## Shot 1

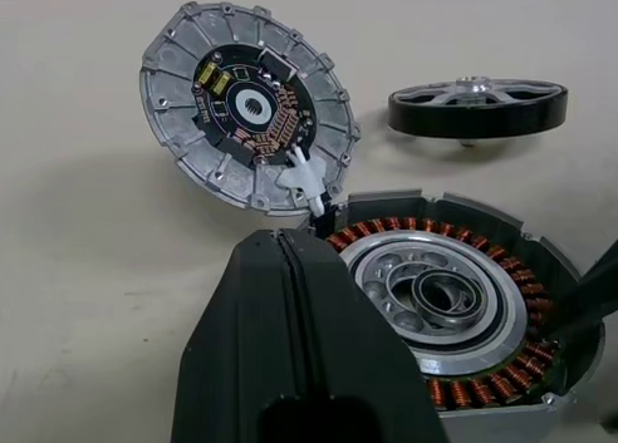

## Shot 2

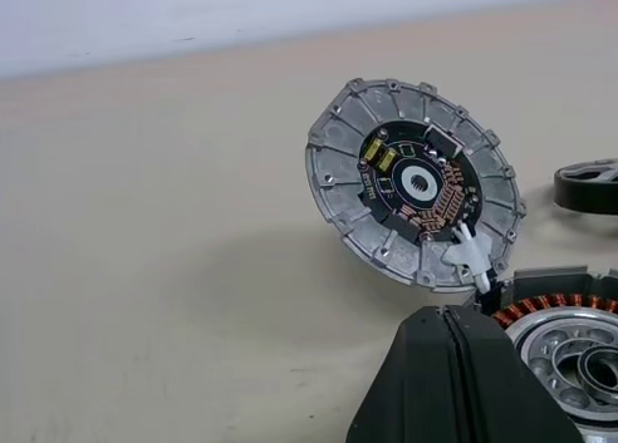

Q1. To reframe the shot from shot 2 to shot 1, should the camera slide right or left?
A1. Right.

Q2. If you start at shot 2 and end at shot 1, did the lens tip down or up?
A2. Down.

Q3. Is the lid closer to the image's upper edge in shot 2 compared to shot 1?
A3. No.

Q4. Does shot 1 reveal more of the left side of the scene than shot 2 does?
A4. No.

